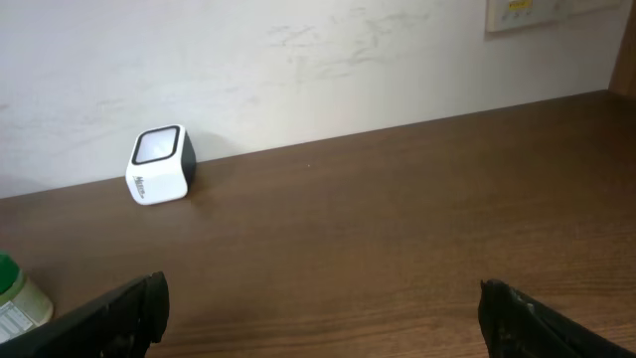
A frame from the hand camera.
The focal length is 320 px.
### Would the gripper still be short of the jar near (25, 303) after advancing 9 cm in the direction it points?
Yep.

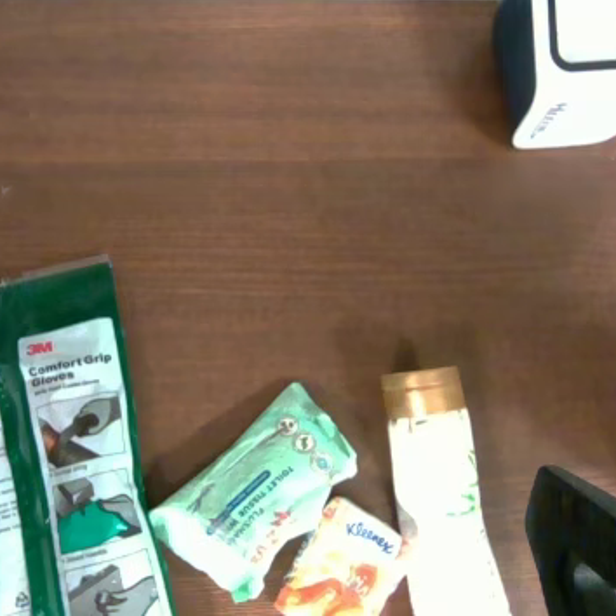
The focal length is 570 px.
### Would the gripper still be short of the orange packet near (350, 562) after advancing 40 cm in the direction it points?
Nope.

